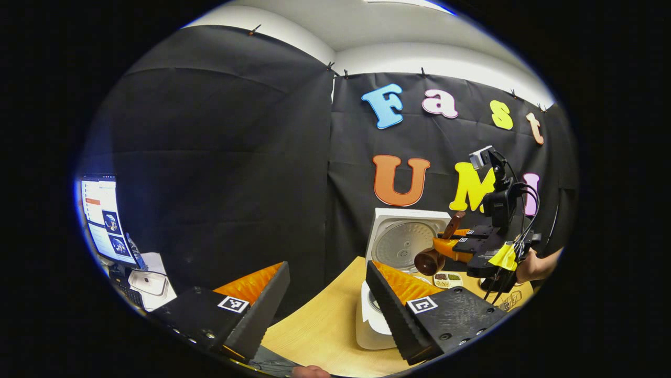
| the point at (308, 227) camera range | 859 mm |
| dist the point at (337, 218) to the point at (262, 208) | 444 mm |
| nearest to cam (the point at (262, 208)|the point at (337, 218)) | the point at (262, 208) |
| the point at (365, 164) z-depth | 892 mm |
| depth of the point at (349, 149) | 919 mm |
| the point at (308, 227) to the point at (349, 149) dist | 537 mm |
